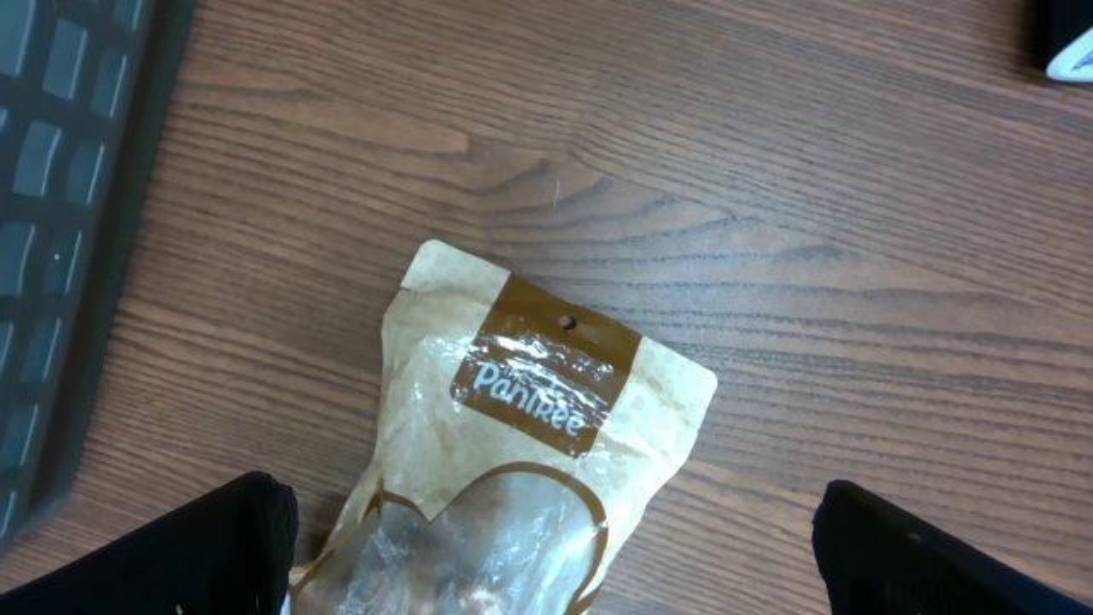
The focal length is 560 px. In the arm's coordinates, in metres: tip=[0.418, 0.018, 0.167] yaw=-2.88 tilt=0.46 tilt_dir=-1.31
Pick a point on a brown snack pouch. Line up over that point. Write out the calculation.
Brown snack pouch: at (543, 410)
Going straight down, the gripper lands at: (544, 386)
Error right in the image ≈ -0.001 m
Error up in the image ≈ -0.011 m
Image right, in the arm's axes = (cos(yaw), sin(yaw)) = (cos(-2.88), sin(-2.88)) = (-0.966, -0.259)
Image up, in the arm's axes = (-sin(yaw), cos(yaw)) = (0.259, -0.966)
Move = error right × image right + error up × image up = -0.001 × (-0.966, -0.259) + (-0.011) × (0.259, -0.966) = (-0.002, 0.011) m
Goal = tip + move = (0.418, 0.018) + (-0.002, 0.011) = (0.416, 0.029) m
Distance to move = √((-0.002)² + 0.011²) = 0.011 m
Lined up before the move (within 0.02 m)? 0.011 < 0.02, so yes
